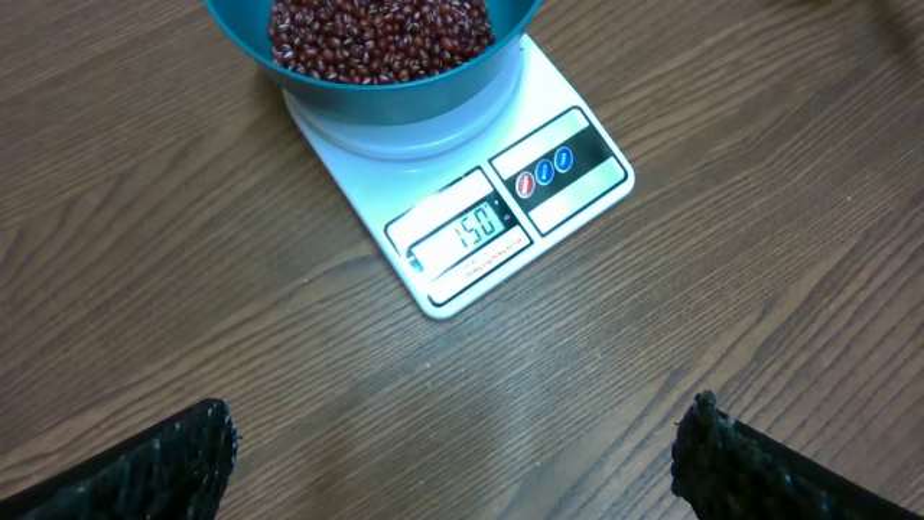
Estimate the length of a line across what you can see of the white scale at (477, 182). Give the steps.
Real size ~ 15.0 cm
Edges: (357, 212), (560, 74)
Size in pixels = sqrt((560 - 357)**2 + (212 - 74)**2) = 245 px
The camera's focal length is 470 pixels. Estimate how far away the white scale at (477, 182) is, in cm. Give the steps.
Distance from the camera = focal length * real size / size in pixels = 470 * 15.0 / 245 = 28.8 cm
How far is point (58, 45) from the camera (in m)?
0.31
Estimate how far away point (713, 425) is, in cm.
8.6
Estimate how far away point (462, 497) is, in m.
0.25
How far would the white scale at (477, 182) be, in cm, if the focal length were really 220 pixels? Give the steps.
Distance from the camera = focal length * real size / size in pixels = 220 * 15.0 / 245 = 13.5 cm
